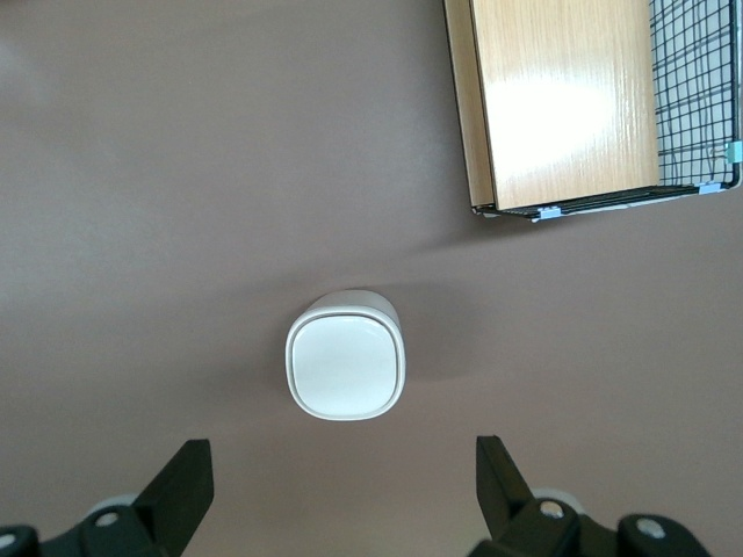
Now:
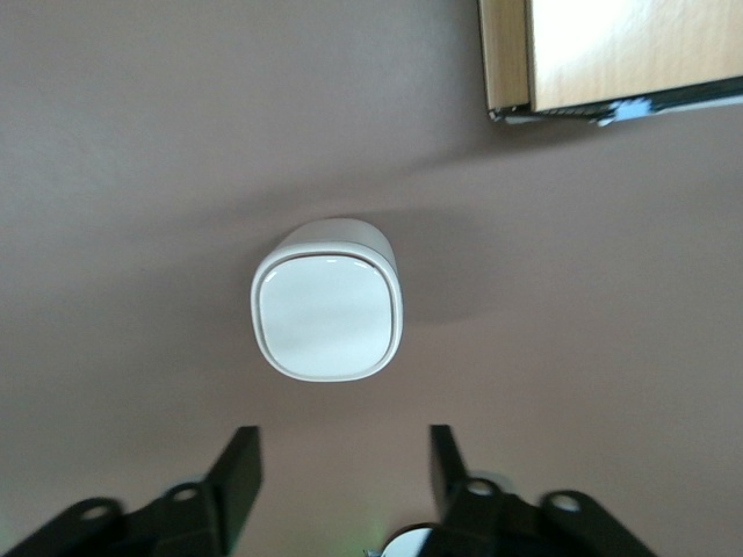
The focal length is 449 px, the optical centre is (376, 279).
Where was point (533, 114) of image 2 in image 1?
[498, 212]
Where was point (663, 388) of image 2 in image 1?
[639, 440]
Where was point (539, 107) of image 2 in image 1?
[500, 207]
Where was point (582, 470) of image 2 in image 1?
hidden
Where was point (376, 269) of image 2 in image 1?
[384, 327]
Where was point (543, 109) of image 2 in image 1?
[503, 209]
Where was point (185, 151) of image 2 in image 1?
[234, 236]
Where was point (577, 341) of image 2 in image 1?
[558, 396]
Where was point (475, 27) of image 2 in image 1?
[459, 147]
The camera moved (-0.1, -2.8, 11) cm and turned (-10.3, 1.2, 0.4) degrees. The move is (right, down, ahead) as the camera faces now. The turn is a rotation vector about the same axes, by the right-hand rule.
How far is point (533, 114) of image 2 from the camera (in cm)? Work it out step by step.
Same point in image 1: (498, 212)
Lens distortion: small
Without the rotation = (498, 212) rotated by (10.3, -1.2, -0.4) degrees = (492, 126)
Disparity in x = 492 - 533 = -41 px
Pixels from centre = 492 - 376 = 116 px
Depth = (focal length * move right - pixels from centre * move ahead) / disparity = (449 * (-0.1) - 116 * 11) / (-41) = (-44.9 - 1276) / (-41) = -1320.9 / (-41) = 32.2 cm
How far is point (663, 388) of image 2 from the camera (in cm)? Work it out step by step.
Same point in image 1: (639, 440)
Lens distortion: small
Without the rotation = (639, 440) rotated by (10.3, -1.2, -0.4) degrees = (616, 351)
Disparity in x = 616 - 663 = -47 px
Pixels from centre = 616 - 376 = 240 px
Depth = (focal length * move right - pixels from centre * move ahead) / disparity = (449 * (-0.1) - 240 * 11) / (-47) = (-44.9 - 2640) / (-47) = -2684.9 / (-47) = 57.1 cm
